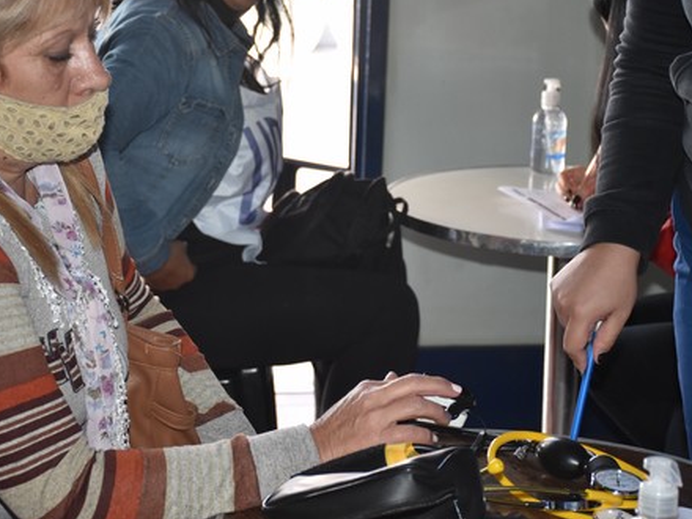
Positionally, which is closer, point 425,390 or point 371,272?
point 425,390

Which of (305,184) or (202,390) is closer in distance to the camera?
(202,390)

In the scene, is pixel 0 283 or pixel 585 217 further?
pixel 585 217

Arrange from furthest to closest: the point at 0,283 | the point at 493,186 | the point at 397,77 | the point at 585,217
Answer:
the point at 397,77, the point at 493,186, the point at 585,217, the point at 0,283

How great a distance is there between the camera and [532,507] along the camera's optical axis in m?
1.32

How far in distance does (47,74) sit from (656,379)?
1426 mm

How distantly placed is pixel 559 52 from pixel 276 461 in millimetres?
2411

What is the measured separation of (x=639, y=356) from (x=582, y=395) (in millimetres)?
1099

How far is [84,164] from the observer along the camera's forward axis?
1.78 meters

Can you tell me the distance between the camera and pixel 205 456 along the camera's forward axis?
1.43 meters

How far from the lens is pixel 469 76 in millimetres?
3576

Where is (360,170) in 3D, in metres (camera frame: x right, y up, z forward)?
(0.04, 0.25, 3.60)

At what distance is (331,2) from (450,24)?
0.34 metres

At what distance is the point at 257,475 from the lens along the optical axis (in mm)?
1408

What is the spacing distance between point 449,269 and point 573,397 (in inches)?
41.8

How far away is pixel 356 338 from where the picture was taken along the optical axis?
2.81 meters

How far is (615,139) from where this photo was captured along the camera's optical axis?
1642 millimetres

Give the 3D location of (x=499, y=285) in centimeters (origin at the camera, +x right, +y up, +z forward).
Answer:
(45, -8, 377)

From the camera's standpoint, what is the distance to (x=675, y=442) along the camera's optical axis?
245cm

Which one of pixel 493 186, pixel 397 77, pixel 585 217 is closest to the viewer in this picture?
pixel 585 217

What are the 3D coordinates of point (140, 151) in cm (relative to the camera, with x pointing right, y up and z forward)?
(-41, 22, 255)

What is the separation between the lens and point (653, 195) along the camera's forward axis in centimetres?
158

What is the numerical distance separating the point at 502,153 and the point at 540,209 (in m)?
0.95
